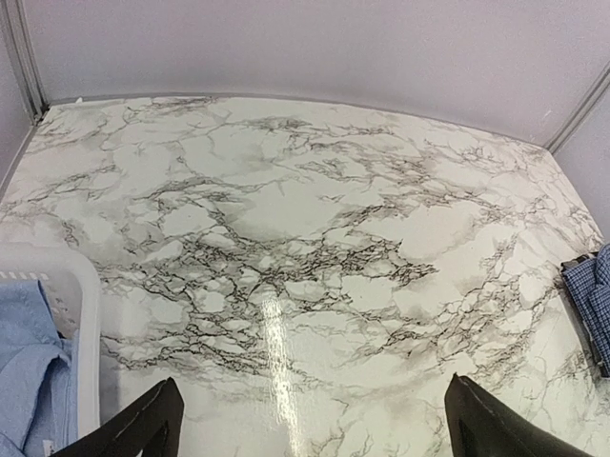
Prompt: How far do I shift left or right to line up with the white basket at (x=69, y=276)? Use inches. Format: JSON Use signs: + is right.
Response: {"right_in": -6.3}

